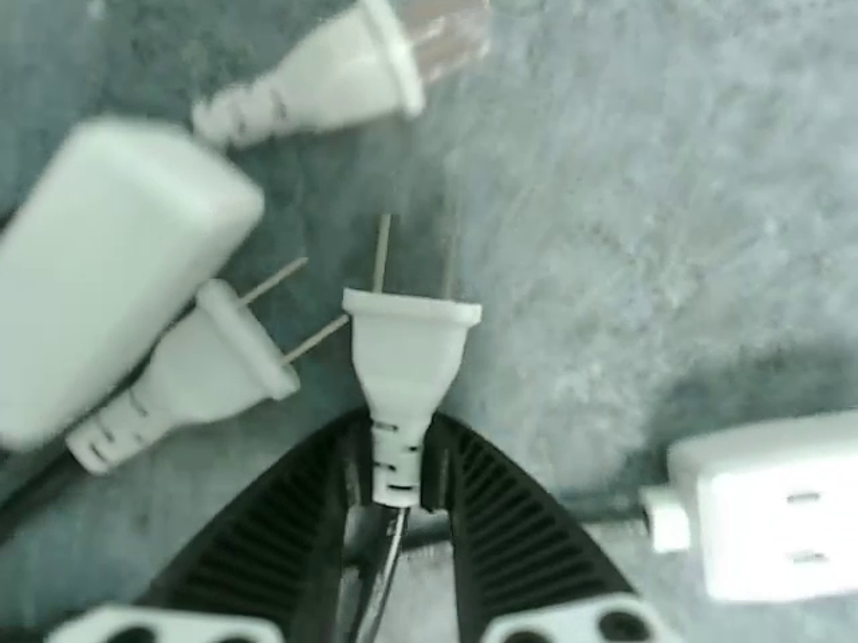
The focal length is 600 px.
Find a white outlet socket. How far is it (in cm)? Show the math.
Position in the image: (772, 504)
Endpoints: (745, 425), (766, 603)
Apparent span = sqrt((766 - 745)^2 + (603 - 425)^2) = 179 px
True span: about 3.4 cm
Depth = focal length * true span / apparent span = 600 * 3.4 / 179 = 11.4 cm
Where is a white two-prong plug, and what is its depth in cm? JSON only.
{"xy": [406, 352], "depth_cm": 11.1}
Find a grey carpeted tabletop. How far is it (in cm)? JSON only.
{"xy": [642, 241], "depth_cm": 11.8}
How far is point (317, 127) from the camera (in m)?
0.11
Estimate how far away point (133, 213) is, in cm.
9.1
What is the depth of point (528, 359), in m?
0.12
